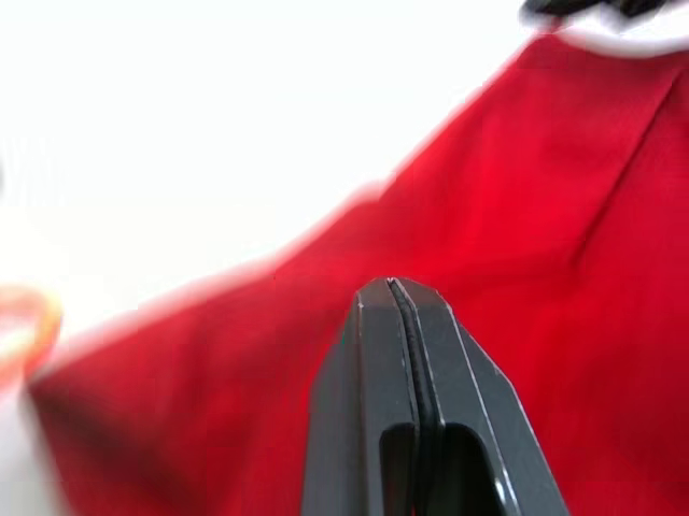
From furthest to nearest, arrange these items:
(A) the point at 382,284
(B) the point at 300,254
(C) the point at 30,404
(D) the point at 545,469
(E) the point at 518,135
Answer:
1. (E) the point at 518,135
2. (B) the point at 300,254
3. (C) the point at 30,404
4. (A) the point at 382,284
5. (D) the point at 545,469

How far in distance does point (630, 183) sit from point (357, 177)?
137 millimetres

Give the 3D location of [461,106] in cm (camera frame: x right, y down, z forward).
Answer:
(7.5, -9.5, 26.4)

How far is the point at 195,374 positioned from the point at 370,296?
61 millimetres

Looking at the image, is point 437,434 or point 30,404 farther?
point 30,404

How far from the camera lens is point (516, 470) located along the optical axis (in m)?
0.053

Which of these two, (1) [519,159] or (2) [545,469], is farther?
(1) [519,159]

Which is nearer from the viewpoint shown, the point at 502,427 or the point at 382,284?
the point at 502,427

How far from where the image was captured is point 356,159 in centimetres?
22.5

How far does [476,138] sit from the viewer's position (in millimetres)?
233

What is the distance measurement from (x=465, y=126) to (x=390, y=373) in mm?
212

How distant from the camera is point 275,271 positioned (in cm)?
16.1

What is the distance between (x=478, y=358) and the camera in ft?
0.221

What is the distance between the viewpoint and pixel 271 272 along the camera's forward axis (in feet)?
0.526

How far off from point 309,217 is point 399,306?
0.117 metres

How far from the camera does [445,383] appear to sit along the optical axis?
0.202ft

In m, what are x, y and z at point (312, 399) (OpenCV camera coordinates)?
(-0.004, 0.021, 0.063)

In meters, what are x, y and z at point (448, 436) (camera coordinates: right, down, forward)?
(0.015, 0.024, 0.057)

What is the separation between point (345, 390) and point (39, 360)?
0.387 feet

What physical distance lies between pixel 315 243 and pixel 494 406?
0.398ft

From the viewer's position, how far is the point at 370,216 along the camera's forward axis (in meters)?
0.188

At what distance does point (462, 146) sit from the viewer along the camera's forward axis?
0.227m

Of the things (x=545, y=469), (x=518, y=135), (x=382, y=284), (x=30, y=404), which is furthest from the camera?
(x=518, y=135)
